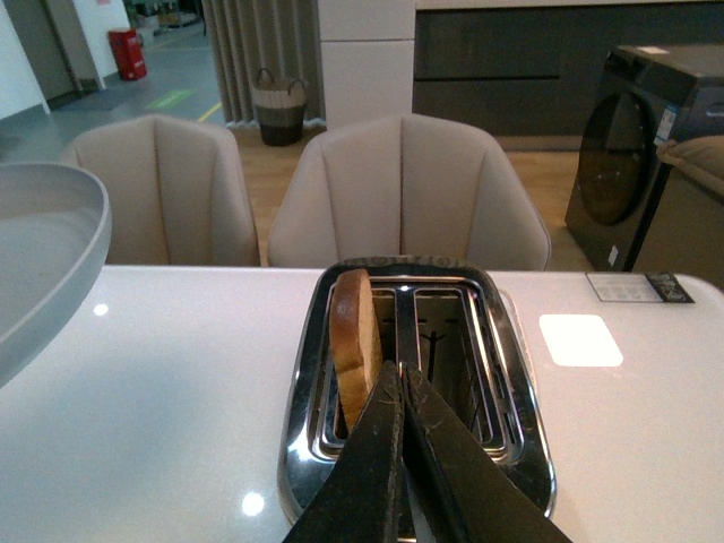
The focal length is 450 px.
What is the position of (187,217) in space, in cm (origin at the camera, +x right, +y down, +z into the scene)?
(-36.4, -12.2, 93.5)

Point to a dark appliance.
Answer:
(634, 158)

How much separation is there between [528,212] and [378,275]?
20.15 inches

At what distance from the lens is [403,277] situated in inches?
14.84

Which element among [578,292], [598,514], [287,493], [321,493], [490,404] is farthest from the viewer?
[578,292]

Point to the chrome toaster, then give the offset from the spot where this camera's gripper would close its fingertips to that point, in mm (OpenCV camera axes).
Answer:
[311,396], offset (-39, 52, 178)

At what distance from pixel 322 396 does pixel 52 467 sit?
1.185ft

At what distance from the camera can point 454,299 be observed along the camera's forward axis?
371 mm

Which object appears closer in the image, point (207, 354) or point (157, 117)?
point (207, 354)

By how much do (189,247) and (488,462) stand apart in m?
0.969

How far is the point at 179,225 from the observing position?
3.113 ft

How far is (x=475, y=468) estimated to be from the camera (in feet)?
0.222

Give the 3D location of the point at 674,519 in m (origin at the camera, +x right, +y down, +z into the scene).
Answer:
(0.281, 0.219, 0.401)

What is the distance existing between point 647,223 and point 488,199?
117.5 centimetres

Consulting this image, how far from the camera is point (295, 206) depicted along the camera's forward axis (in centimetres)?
80.9

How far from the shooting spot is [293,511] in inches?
8.87

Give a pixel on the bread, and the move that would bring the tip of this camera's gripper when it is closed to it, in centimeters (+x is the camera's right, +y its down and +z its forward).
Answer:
[353,341], offset (-1.3, 1.6, 17.1)

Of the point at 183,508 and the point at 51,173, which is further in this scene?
the point at 183,508

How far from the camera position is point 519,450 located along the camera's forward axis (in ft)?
0.804

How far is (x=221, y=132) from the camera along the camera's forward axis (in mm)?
894
